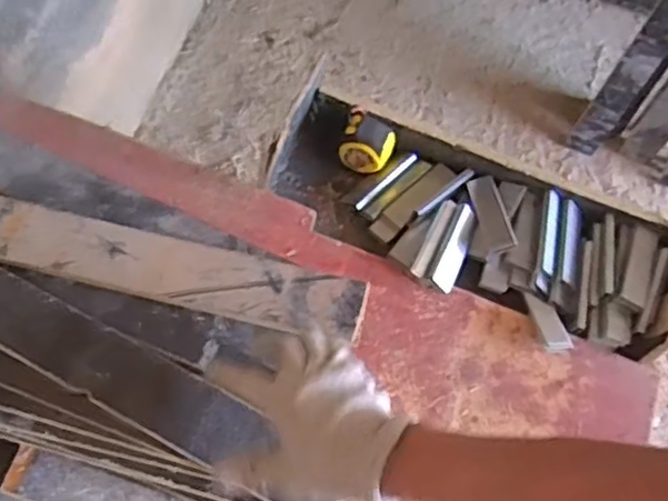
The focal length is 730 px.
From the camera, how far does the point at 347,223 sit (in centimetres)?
83.5

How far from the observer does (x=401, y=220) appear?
83.4 cm

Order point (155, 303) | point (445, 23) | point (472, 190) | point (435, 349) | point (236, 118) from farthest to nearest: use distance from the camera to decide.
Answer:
point (445, 23), point (236, 118), point (472, 190), point (435, 349), point (155, 303)

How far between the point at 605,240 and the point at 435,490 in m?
0.451

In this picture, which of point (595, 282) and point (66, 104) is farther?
point (66, 104)

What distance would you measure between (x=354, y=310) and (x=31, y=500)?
1.130 feet

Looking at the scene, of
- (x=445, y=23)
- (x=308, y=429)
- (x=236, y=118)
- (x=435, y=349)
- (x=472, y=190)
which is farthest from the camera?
(x=445, y=23)

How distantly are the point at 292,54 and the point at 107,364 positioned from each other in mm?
1087

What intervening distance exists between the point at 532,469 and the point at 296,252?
40.4cm

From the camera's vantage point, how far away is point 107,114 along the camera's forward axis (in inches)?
49.25

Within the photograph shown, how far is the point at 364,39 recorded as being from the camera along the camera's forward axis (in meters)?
1.578

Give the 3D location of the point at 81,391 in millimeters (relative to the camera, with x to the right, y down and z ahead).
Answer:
(-213, 119, 591)

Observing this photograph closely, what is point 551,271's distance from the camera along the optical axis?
81.2cm

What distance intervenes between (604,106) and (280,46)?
0.662 meters

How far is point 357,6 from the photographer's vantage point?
5.279 feet

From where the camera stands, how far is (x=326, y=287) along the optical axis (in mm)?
681

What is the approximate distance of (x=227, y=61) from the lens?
1.551 metres

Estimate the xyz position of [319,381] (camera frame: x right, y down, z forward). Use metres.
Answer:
(-0.011, 0.096, 0.534)

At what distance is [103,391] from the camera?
23.38 inches

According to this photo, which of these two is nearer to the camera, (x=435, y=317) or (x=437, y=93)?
(x=435, y=317)

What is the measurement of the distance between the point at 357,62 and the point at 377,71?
4.6cm

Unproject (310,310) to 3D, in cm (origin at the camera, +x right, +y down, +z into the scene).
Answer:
(-2.2, 5.5, 66.7)

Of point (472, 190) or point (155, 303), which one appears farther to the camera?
point (472, 190)
